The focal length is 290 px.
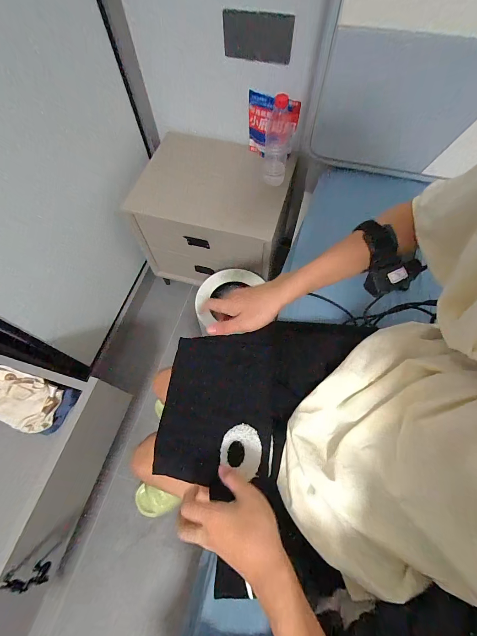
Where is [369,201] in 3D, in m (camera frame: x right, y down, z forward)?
(0.404, -0.362, 0.885)

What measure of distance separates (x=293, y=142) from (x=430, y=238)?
82.5 cm

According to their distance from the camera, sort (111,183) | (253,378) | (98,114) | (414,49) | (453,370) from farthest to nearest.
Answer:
(111,183)
(98,114)
(414,49)
(253,378)
(453,370)

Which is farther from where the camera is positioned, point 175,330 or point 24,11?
point 175,330

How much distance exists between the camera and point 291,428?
16.51 inches

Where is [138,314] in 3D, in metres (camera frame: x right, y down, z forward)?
(-0.400, -0.014, 1.149)

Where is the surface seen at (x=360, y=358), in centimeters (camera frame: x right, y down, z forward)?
(18.5, 6.0, 43.2)

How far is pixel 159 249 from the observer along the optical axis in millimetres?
1029

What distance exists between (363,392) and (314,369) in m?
0.132

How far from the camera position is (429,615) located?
33.8 cm

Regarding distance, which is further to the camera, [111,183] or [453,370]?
[111,183]

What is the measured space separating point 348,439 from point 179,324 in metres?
0.918

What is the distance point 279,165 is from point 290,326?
0.636 meters

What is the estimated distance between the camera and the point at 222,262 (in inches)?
39.33

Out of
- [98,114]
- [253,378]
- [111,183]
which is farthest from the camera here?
[111,183]

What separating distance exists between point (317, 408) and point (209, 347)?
0.229 meters

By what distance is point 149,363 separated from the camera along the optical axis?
114.7 centimetres

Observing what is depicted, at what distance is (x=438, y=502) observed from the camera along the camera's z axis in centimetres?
32.0

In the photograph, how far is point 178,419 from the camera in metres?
0.492

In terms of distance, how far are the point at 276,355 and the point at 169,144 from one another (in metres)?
0.897

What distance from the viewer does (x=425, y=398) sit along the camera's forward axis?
35.0cm

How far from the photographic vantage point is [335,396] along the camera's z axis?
0.419m

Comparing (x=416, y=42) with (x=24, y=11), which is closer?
(x=416, y=42)
